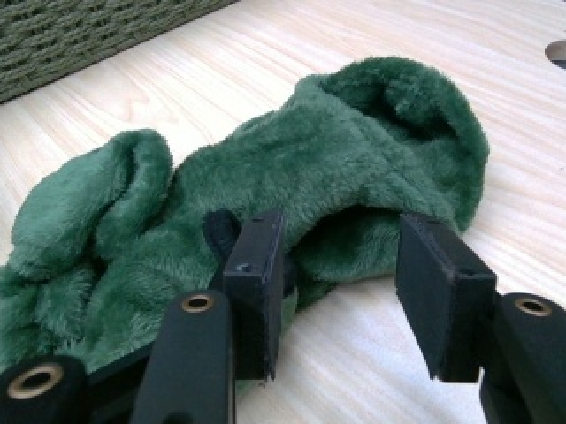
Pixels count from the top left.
front-most of point [167, 299], point [520, 163]: point [167, 299]
point [119, 271] depth (from camera): 6in
point [368, 308] to point [167, 299] straight line: 4in
range to point [368, 308]: 7in
point [474, 387] depth value: 6in
dist point [119, 271] to point [520, 163]: 9in
